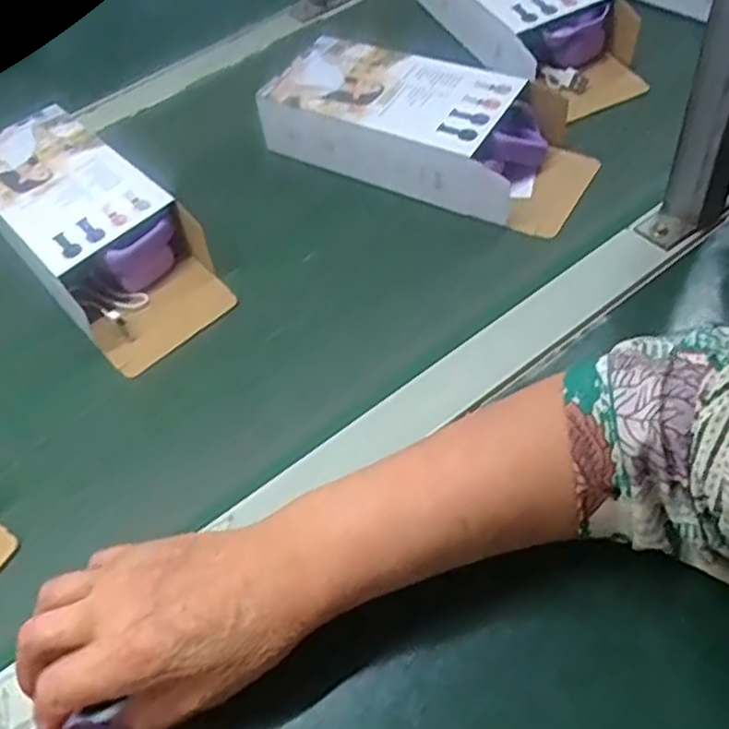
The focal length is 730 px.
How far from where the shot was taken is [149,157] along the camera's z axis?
23.58 inches

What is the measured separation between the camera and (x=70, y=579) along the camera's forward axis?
0.336 m

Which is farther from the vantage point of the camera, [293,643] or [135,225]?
[135,225]

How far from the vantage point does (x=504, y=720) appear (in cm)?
33.6

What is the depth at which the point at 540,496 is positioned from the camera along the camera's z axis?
0.326m

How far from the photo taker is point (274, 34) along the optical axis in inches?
26.09

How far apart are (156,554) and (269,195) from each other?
310 millimetres

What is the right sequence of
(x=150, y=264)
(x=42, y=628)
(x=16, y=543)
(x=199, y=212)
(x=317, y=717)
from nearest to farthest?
1. (x=42, y=628)
2. (x=317, y=717)
3. (x=16, y=543)
4. (x=150, y=264)
5. (x=199, y=212)

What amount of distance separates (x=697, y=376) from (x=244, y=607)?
222 millimetres

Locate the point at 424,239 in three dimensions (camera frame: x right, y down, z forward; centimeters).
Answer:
(4.2, -8.9, 51.8)

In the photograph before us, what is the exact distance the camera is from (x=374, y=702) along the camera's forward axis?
350 mm

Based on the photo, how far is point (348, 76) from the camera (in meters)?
0.548

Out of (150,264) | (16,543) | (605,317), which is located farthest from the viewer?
(150,264)

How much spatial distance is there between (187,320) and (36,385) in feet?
0.349

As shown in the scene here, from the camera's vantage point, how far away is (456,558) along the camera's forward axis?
334 mm

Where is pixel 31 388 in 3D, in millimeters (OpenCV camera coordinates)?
(-218, 15, 477)

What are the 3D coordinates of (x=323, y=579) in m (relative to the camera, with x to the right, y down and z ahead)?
(-0.019, 0.097, 0.329)

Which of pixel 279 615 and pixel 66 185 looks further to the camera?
pixel 66 185

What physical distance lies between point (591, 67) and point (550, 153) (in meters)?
0.118

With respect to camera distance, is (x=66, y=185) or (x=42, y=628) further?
(x=66, y=185)

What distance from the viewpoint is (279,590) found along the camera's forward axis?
1.065 ft

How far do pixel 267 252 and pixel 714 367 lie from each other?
0.322m

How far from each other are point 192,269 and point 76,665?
29.3 cm
